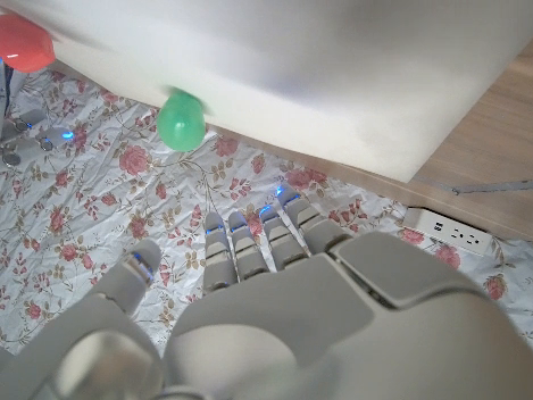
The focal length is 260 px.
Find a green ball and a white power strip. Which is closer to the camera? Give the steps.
Green ball: pixel (181, 117), depth ≈ 34.1 cm
White power strip: pixel (442, 231), depth ≈ 51.6 cm
Comparison: 34.1 < 51.6
Closer to the camera: green ball
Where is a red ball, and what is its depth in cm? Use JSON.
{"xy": [19, 40], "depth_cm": 30.7}
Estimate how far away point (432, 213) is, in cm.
51.8
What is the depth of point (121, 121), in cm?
72.8
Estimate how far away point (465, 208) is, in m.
0.401
